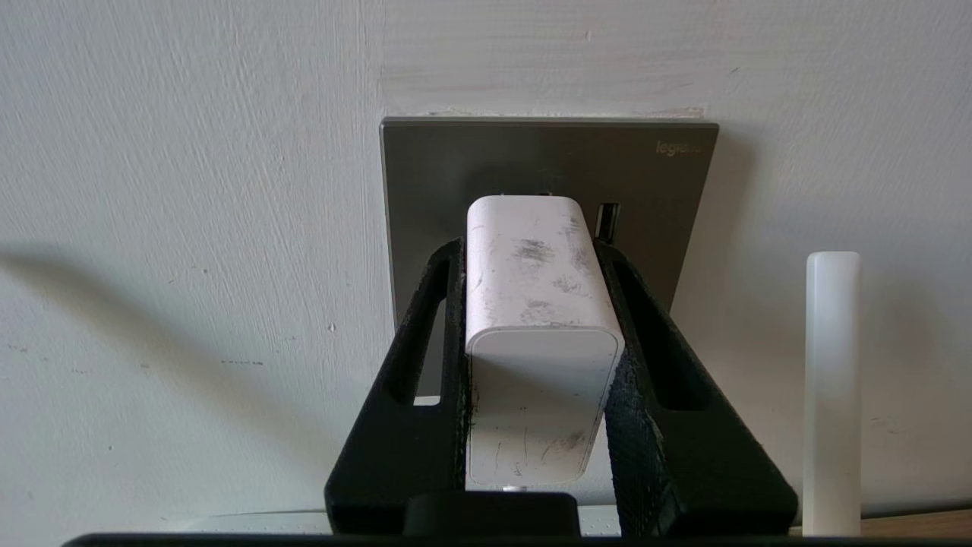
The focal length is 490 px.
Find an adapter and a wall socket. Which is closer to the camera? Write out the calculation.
Adapter: at (539, 319), depth ≈ 8.8 cm
Wall socket: at (448, 167), depth ≈ 12.3 cm
Depths: 8.8 < 12.3
Closer: adapter
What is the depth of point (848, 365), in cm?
13.2
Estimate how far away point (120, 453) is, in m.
0.175
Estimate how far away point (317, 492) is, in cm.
19.3
